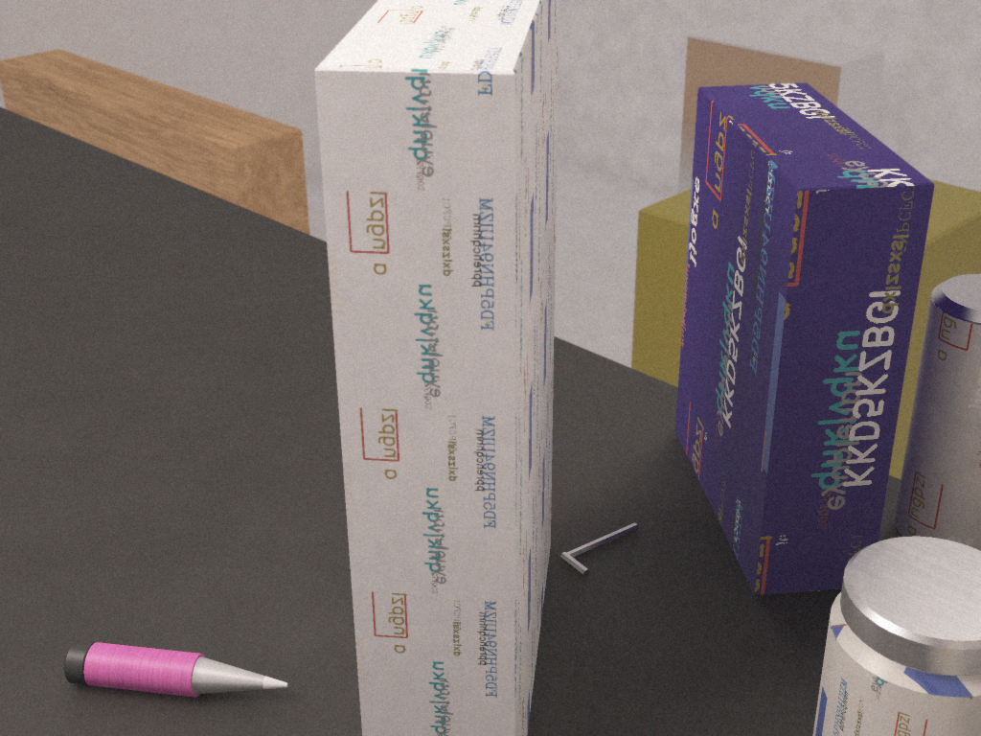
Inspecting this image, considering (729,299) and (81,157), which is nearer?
(729,299)

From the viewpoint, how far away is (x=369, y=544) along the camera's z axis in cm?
42.6

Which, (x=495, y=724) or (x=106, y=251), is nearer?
(x=495, y=724)

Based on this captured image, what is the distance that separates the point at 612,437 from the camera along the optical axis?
0.74m

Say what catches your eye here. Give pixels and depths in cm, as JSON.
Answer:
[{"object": "marker", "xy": [157, 671], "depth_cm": 54.1}, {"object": "box", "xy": [795, 327], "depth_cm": 54.2}]

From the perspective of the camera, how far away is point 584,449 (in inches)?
28.60

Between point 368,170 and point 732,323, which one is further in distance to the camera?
point 732,323

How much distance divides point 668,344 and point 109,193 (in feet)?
2.96

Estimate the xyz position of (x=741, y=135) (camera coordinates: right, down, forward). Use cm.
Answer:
(11.4, -10.5, 58.2)

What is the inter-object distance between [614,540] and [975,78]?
8.487 feet

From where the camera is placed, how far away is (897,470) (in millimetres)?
1805

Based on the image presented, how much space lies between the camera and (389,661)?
448 millimetres

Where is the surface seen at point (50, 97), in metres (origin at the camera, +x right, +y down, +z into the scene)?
(-0.895, -0.550, 2.612)

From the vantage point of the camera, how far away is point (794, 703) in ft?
1.78

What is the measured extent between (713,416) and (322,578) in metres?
0.21

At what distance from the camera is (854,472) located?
0.58m

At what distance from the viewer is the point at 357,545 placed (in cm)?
42.7

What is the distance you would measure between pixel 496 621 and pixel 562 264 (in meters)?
2.81
